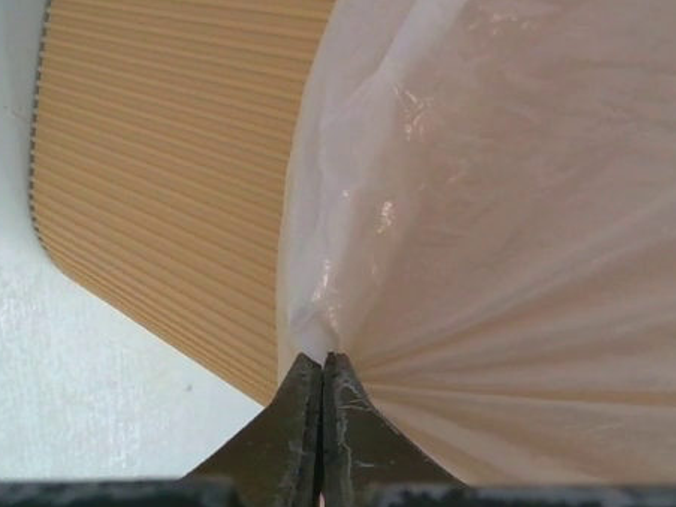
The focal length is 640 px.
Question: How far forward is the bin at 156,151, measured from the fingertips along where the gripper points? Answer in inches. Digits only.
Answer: 3.2

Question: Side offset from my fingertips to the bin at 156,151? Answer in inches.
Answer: 2.1 to the left

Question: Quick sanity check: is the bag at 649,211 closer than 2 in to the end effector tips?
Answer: No

